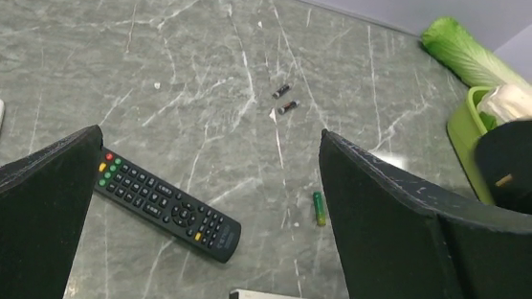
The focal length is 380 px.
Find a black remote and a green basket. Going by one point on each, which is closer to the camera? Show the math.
Black remote: at (126, 184), depth ≈ 40.3 cm
Green basket: at (465, 126), depth ≈ 64.7 cm
Compare the depths: 40.3 < 64.7
Closer: black remote
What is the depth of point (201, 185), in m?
0.456
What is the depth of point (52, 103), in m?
0.446
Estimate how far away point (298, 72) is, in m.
0.641
